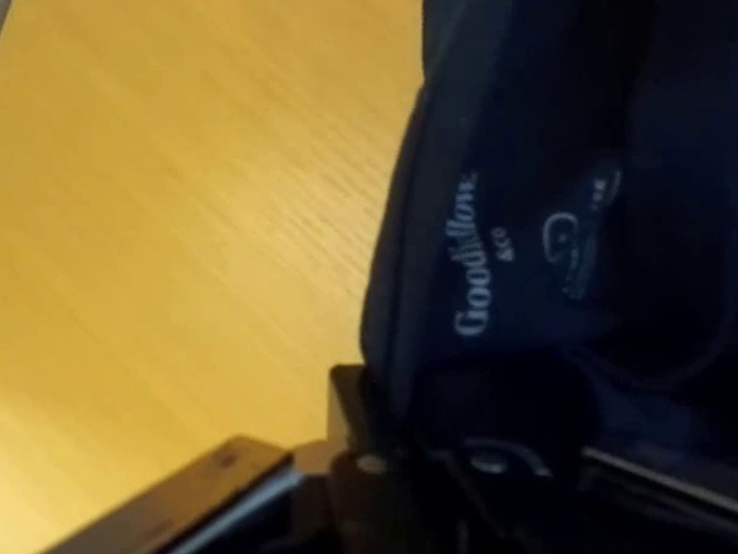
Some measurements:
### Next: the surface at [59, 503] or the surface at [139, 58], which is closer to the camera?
surface at [139, 58]

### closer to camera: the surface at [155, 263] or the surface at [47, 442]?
surface at [155, 263]

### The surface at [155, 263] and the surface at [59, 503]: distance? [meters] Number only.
0.181

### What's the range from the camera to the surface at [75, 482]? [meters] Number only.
0.486

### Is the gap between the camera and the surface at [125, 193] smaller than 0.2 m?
no

